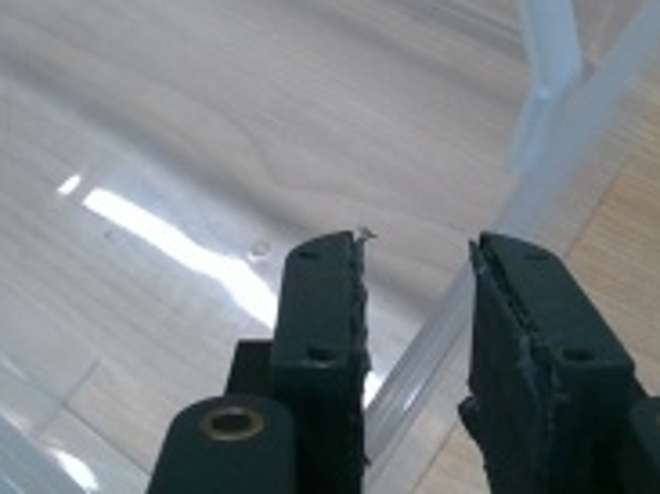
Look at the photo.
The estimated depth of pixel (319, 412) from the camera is 7.8 cm.
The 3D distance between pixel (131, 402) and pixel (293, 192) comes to 7.6 cm.
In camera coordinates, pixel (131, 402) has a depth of 21.7 cm.
